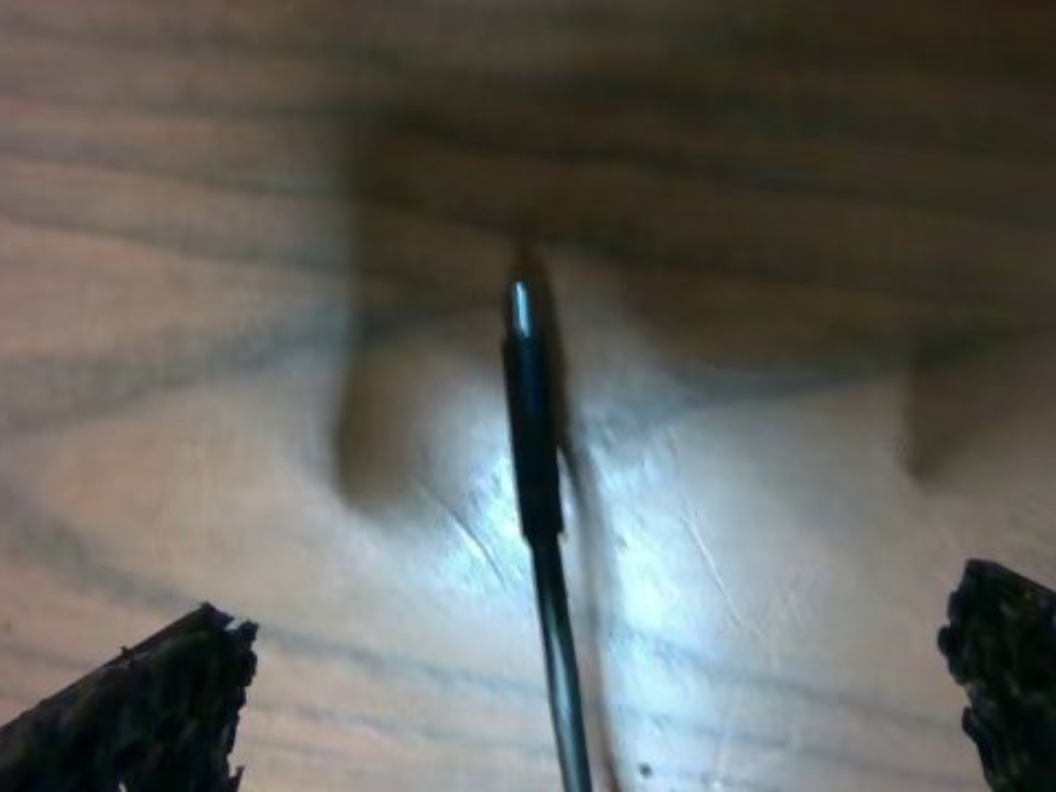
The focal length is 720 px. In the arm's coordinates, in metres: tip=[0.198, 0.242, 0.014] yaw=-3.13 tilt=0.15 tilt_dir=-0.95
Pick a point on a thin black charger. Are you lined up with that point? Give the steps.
Thin black charger: pixel (537, 485)
Going straight down, the gripper lands at: (582, 553)
Gap right in the picture ≈ -0.007 m
Gap up in the picture ≈ 0.014 m
Picture right, in the arm's axes = (cos(yaw), sin(yaw)) = (cos(-3.13), sin(-3.13)) = (-1.000, -0.012)
Picture up, in the arm's axes = (-sin(yaw), cos(yaw)) = (0.012, -1.000)
Move = gap right × picture right + gap up × picture up = -0.007 × (-1.000, -0.012) + 0.014 × (0.012, -1.000) = (0.007, -0.014) m
Target = tip + move = (0.198, 0.242) + (0.007, -0.014) = (0.205, 0.228) m
Distance to move = √(0.007² + (-0.014)²) = 0.016 m
Lined up (within 0.02 m)? 0.016 < 0.02, so yes
